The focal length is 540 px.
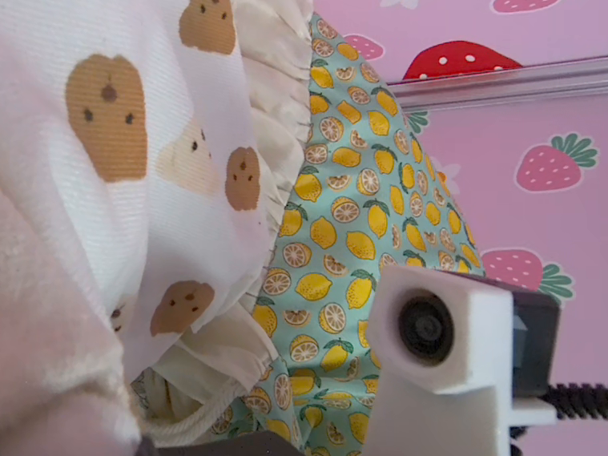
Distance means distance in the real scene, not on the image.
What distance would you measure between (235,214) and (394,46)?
57.3cm

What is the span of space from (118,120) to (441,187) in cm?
40.8

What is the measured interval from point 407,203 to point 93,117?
35.4 centimetres

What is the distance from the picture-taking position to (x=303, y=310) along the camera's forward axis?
422 mm

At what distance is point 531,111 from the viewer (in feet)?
2.817

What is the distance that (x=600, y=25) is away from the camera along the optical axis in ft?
2.536

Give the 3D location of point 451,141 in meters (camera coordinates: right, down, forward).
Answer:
(0.193, -0.122, 0.869)

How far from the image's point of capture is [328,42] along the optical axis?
19.16 inches

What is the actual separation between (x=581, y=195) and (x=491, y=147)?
11.0 cm

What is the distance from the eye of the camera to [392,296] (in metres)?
0.165

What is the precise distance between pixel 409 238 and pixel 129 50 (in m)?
0.337

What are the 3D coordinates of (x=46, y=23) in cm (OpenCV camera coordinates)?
(-7.3, -5.5, 13.7)

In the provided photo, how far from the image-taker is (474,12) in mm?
747

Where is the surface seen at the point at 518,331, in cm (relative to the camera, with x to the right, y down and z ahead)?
(4.6, 2.1, 15.6)

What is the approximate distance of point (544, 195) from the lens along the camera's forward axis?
82.7 cm

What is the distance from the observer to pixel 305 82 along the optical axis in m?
0.462

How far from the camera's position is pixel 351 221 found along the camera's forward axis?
44.5 centimetres

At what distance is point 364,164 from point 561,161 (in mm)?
462
